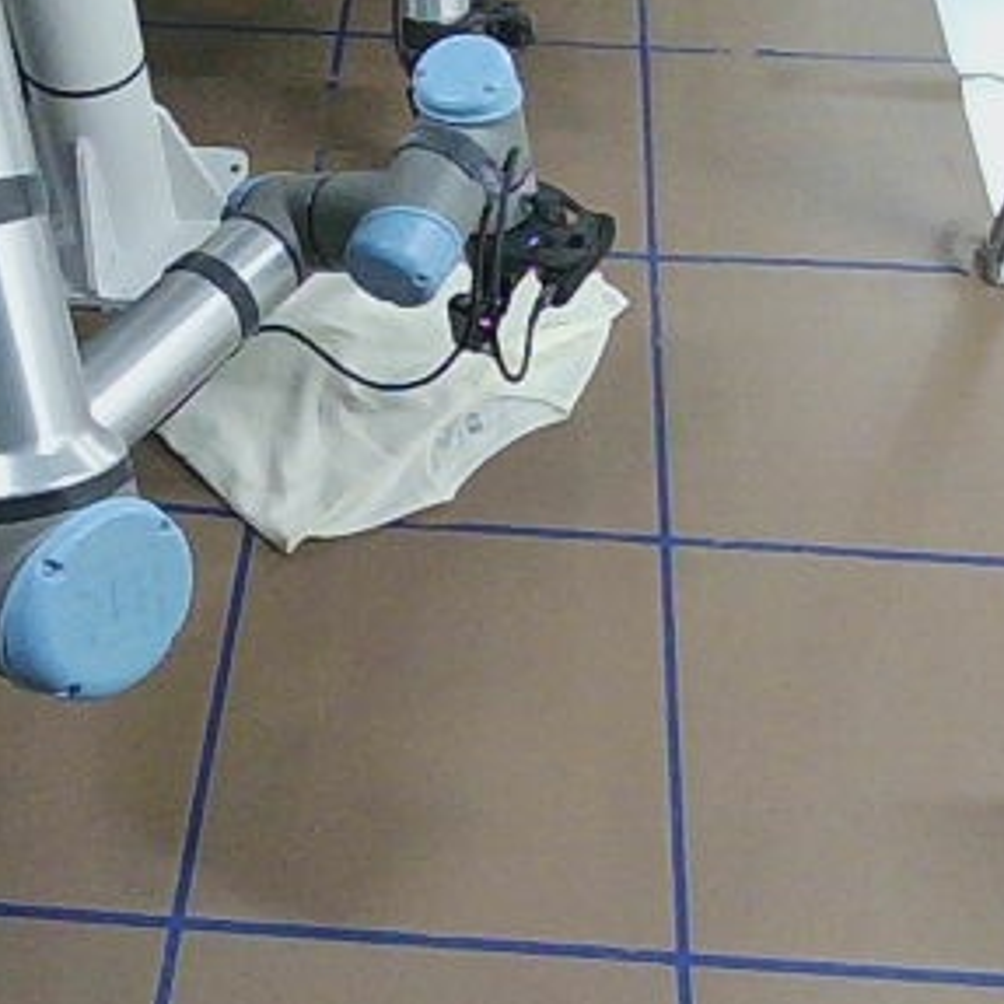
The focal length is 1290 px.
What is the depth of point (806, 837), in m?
1.060
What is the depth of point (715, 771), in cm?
109.6
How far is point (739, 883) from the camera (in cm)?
103.7
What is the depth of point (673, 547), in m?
1.232
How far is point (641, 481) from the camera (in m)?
1.275
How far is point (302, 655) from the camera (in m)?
1.158
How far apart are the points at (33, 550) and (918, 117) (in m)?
1.360
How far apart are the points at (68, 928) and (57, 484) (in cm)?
48.3
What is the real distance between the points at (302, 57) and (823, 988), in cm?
127.7
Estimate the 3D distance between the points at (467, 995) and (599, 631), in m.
0.352
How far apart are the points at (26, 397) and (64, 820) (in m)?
0.502
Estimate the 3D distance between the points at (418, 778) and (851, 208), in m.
0.887
